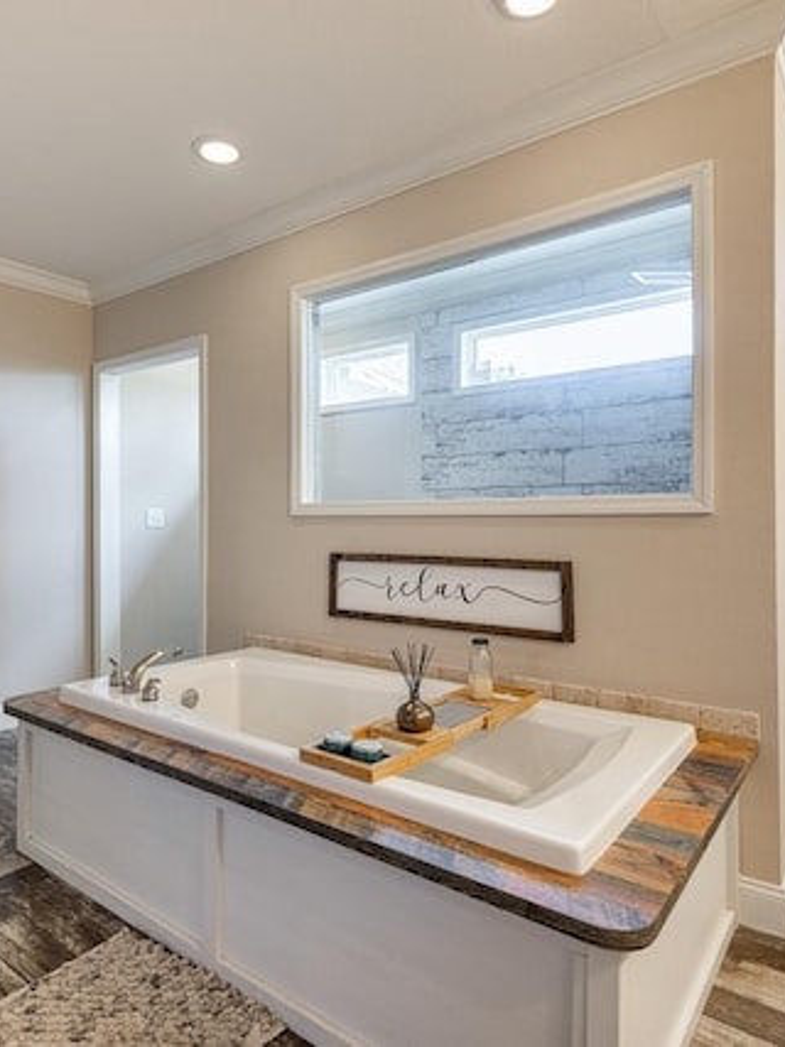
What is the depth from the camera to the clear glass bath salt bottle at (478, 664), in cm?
221.9
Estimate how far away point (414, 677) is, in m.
1.893
